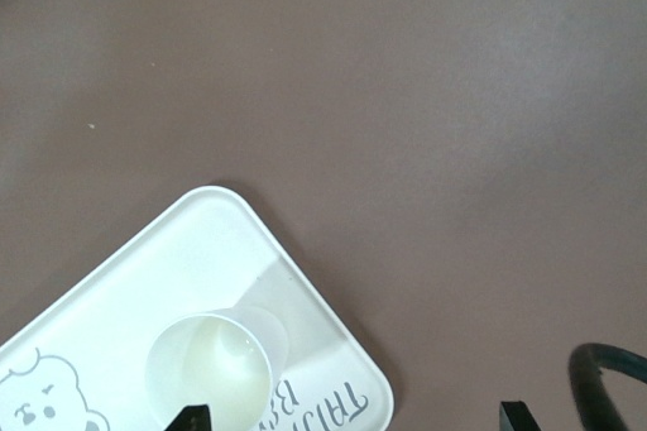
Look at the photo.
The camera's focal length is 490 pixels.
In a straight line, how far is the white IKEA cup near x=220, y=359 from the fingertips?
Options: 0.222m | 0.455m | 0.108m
0.222m
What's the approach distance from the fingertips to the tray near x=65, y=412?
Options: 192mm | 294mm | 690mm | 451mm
192mm
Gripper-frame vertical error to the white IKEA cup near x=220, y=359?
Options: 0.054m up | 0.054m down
0.054m down
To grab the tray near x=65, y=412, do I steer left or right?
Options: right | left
left
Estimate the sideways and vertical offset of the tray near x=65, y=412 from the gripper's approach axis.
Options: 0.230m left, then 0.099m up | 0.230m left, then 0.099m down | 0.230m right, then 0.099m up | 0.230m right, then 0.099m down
0.230m left, then 0.099m down
